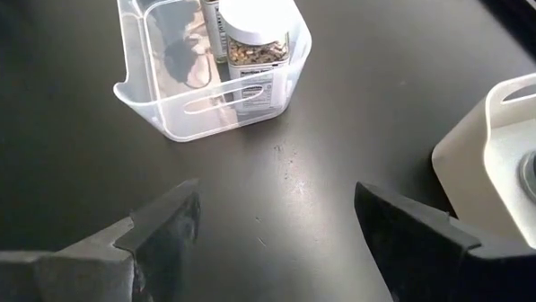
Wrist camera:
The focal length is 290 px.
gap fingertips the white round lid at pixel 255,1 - 120 millimetres
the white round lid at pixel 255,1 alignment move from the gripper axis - left by 8 millimetres, up by 74 millimetres
